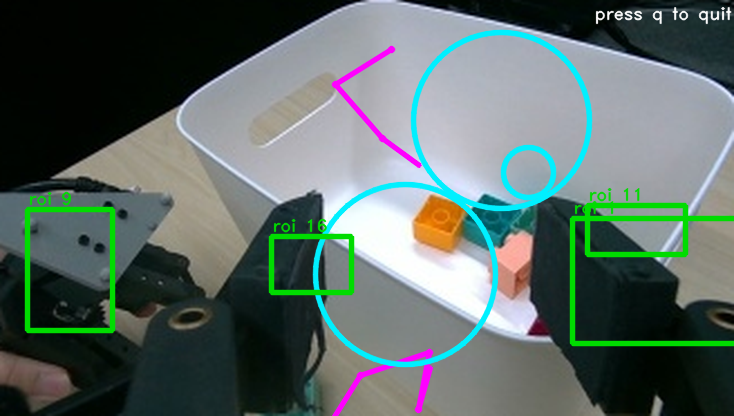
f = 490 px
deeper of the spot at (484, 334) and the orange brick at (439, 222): The orange brick at (439, 222)
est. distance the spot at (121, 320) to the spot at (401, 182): 24 cm
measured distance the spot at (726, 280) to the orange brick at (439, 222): 19 cm
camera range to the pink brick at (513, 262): 31 cm
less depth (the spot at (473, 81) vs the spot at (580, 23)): The spot at (473, 81)
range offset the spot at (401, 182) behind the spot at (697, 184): 18 cm
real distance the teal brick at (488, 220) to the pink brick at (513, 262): 5 cm
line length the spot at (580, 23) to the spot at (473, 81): 160 cm
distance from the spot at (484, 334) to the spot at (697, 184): 16 cm
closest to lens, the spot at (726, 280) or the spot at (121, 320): The spot at (726, 280)
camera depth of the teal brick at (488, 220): 35 cm
